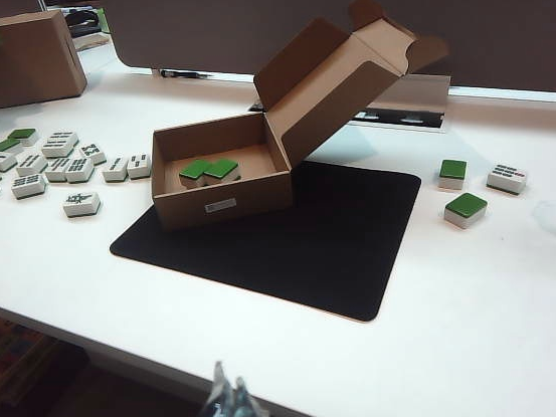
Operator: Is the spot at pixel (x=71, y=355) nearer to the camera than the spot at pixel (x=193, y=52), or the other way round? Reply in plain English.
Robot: Checking the spot at pixel (x=193, y=52) against the spot at pixel (x=71, y=355), the one with less depth is the spot at pixel (x=193, y=52).
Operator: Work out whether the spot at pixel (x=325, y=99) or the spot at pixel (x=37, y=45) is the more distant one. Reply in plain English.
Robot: Depth comparison of the spot at pixel (x=325, y=99) and the spot at pixel (x=37, y=45): the farther is the spot at pixel (x=37, y=45).
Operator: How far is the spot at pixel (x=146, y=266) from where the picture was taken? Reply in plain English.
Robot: The camera is separated from the spot at pixel (x=146, y=266) by 58.3cm.
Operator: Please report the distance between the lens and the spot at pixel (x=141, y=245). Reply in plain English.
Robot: In camera coordinates, the spot at pixel (x=141, y=245) has a depth of 61.4cm.
